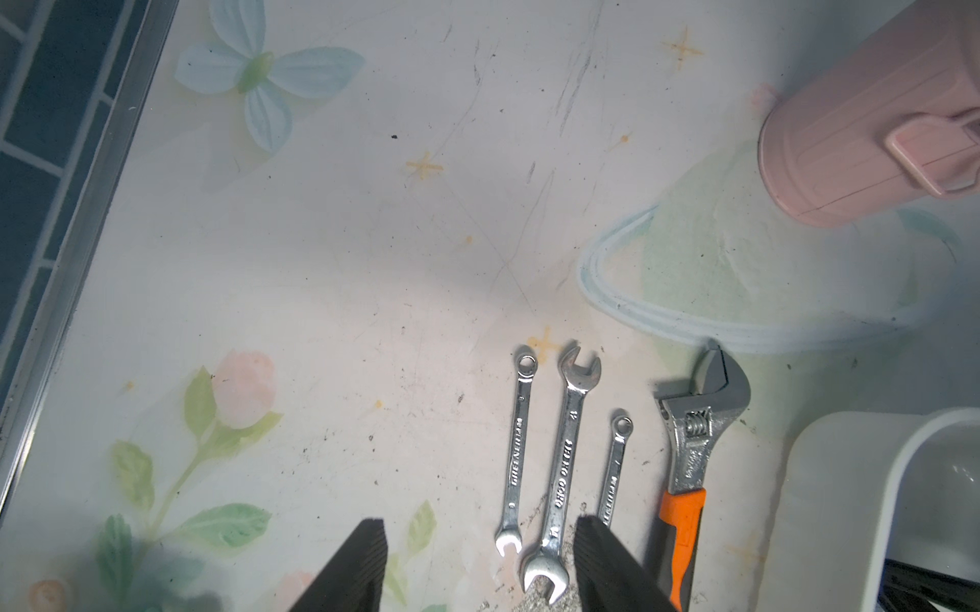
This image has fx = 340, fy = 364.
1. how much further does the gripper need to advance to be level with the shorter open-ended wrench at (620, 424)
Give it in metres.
0.111
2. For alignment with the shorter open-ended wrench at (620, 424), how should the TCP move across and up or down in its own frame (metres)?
0.092 right, then 0.071 down
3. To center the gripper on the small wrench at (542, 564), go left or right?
right
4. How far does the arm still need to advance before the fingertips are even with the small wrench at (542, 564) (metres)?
0.066
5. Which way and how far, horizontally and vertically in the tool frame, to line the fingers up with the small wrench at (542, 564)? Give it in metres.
0.039 right, then 0.138 down
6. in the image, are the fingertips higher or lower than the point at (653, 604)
higher
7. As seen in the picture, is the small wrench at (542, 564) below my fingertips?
yes
